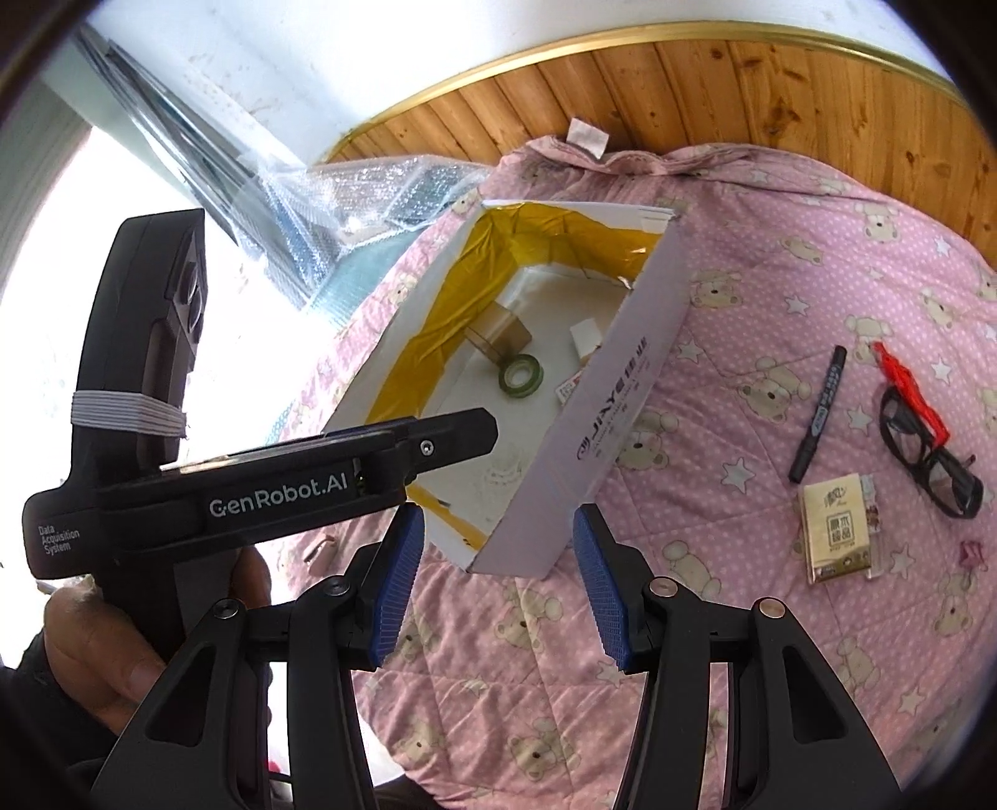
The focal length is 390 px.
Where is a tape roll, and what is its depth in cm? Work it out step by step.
Location: (521, 375)
Edges: (501, 388), (540, 364)
Apparent size = √((540 - 501)² + (388 - 364)²) = 46 px
True size ≈ 4.8 cm
Depth = focal length × true size / apparent size = 390 × 4.8 / 46 = 40.7 cm
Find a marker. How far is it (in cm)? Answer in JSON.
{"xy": [804, 453], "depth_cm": 22.7}
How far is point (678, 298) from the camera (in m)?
0.303
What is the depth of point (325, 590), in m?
0.075
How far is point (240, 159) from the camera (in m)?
0.719
